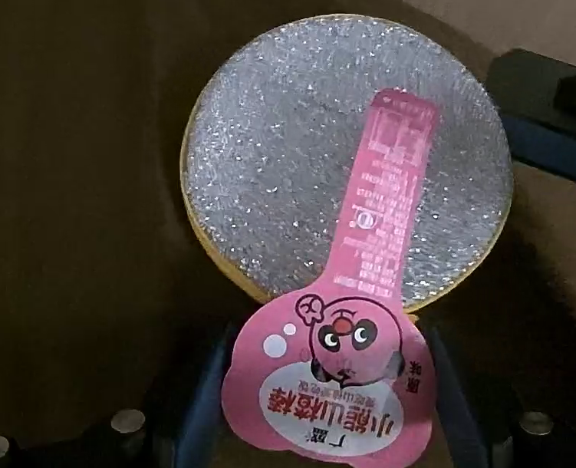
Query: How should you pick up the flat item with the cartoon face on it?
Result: Grip it gently by an edge so that it doesn't bend or crease.
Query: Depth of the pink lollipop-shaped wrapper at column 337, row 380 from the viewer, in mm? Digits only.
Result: 99
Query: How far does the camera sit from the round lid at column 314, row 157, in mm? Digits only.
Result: 126
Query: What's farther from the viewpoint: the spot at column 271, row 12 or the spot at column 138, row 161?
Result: spot at column 271, row 12
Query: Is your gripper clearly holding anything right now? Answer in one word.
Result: No
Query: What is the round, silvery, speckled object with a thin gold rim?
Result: A round lid or disc
